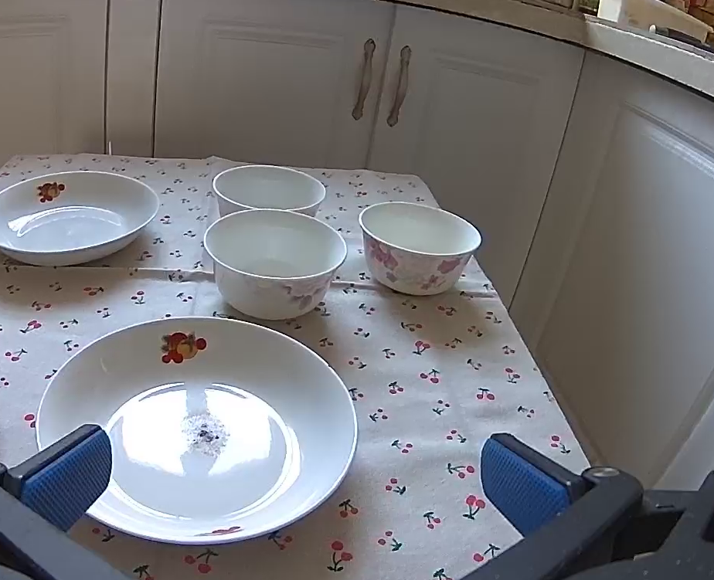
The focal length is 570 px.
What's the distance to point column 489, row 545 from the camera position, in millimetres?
~287 mm

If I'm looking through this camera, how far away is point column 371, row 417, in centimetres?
~36.5 cm

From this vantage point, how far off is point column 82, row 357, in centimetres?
~32.1 cm

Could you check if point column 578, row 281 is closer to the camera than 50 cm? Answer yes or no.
no

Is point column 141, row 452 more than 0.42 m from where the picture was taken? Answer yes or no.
no

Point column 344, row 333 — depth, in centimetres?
~44.0 cm

